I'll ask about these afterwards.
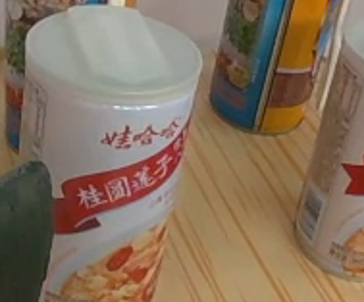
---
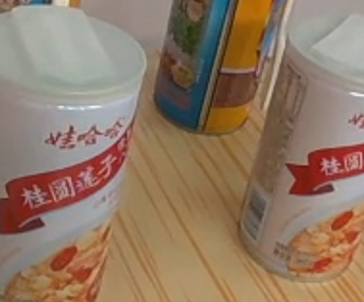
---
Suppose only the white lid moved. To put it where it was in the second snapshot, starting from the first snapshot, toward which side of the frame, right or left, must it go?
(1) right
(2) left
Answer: (2) left
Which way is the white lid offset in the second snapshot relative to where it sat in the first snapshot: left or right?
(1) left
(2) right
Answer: (1) left
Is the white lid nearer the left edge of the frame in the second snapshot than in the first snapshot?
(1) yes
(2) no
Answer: (1) yes
